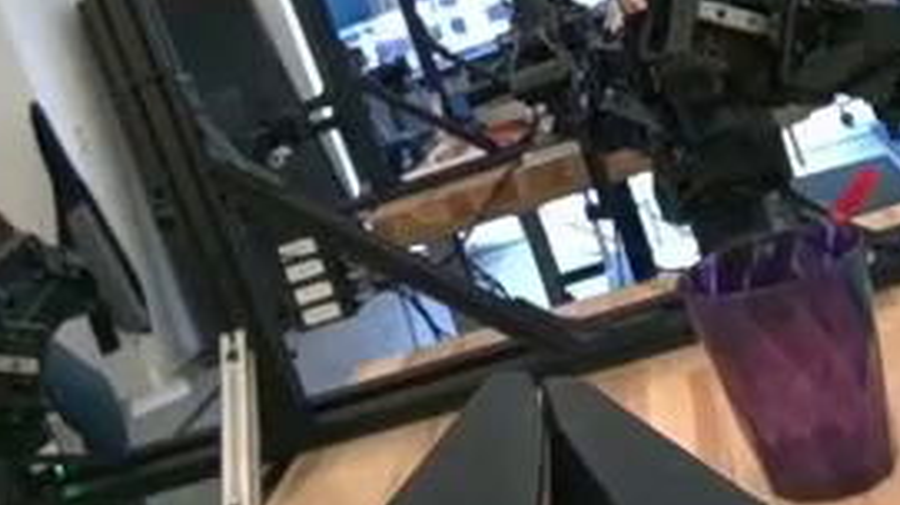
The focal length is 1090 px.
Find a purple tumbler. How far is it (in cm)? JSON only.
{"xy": [778, 294], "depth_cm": 48.0}
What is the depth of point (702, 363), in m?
0.73
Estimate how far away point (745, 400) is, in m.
0.51
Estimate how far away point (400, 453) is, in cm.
77.0
